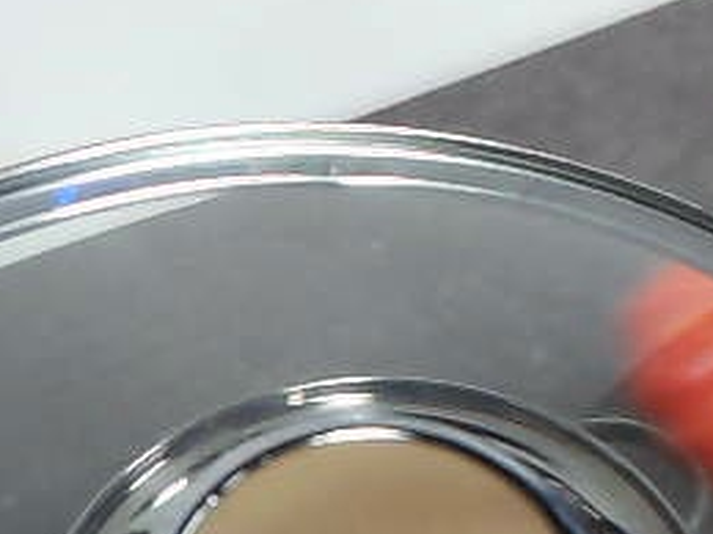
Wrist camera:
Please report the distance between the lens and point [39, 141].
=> 808 millimetres
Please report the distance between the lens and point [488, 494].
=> 111 millimetres
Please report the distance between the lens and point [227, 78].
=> 873 millimetres
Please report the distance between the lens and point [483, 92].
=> 995 millimetres
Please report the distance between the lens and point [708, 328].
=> 230 millimetres
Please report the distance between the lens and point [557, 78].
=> 1012 millimetres
